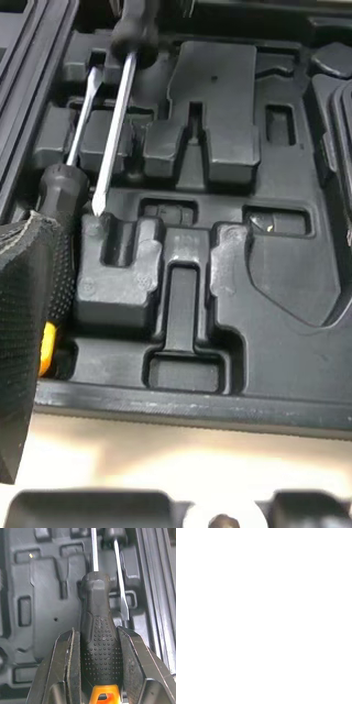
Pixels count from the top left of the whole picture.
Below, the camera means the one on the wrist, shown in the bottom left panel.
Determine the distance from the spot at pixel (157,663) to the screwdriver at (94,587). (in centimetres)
5.4 centimetres
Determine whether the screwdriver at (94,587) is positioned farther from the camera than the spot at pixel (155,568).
No
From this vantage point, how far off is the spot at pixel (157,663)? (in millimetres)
61 millimetres
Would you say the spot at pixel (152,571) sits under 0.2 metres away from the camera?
Yes
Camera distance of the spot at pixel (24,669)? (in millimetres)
123 millimetres
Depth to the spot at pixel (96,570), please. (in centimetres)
10.9 centimetres
